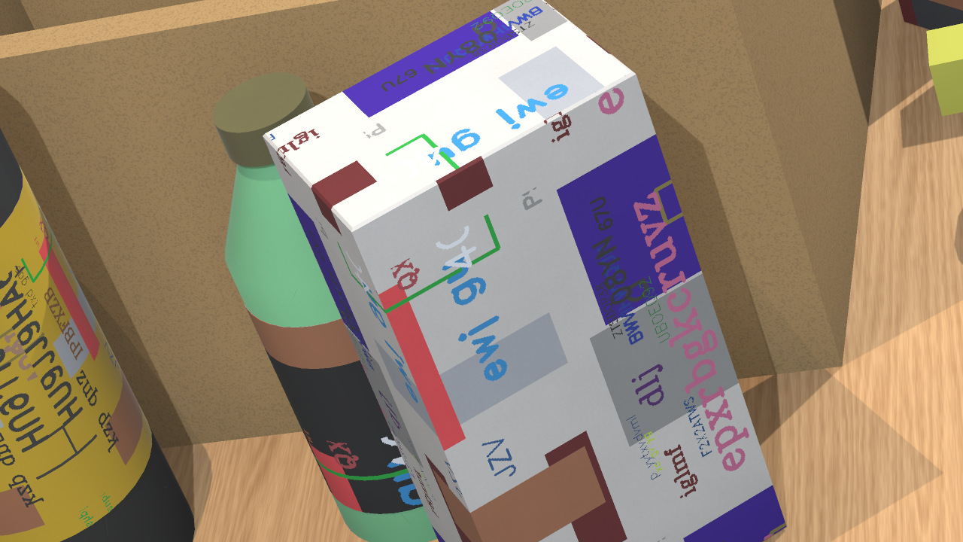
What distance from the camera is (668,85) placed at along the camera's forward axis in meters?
0.867

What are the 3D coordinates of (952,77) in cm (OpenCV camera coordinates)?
(16.8, -6.9, 100.8)

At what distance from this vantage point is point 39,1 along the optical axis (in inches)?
49.23

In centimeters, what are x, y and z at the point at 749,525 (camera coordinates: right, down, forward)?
(8.2, 7.8, 86.8)

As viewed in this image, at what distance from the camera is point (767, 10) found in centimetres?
89.0

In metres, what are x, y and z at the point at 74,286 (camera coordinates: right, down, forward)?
(-0.130, 0.005, 0.905)

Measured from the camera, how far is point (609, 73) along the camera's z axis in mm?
778

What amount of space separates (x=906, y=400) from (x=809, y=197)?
0.236 ft

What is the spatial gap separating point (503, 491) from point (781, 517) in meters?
0.102

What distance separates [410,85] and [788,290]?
0.170 m

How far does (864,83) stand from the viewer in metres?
1.030

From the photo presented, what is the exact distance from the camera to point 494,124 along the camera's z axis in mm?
775

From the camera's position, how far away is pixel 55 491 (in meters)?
0.906

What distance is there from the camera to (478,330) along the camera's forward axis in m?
0.790

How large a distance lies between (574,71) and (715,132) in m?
0.103

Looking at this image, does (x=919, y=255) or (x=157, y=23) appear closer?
(x=157, y=23)

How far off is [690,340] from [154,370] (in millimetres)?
235

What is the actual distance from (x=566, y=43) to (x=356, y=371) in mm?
141

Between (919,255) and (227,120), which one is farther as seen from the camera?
(919,255)

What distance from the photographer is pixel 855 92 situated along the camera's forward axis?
1.013 m
